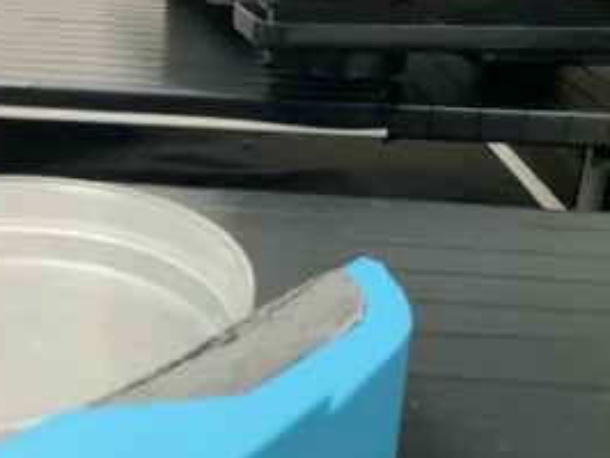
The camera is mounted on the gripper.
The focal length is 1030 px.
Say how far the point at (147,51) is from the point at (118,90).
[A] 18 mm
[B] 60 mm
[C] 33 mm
B
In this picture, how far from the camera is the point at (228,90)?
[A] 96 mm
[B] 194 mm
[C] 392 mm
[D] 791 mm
C
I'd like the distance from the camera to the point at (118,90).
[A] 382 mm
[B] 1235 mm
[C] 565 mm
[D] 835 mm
A
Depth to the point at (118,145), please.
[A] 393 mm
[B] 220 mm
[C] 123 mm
A
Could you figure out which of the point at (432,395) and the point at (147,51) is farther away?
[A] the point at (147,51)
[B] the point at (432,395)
A
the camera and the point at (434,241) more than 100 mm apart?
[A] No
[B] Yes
B
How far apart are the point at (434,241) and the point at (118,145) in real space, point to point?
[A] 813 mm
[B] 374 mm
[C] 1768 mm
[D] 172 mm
D
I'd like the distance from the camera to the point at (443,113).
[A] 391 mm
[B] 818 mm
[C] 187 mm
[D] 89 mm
A
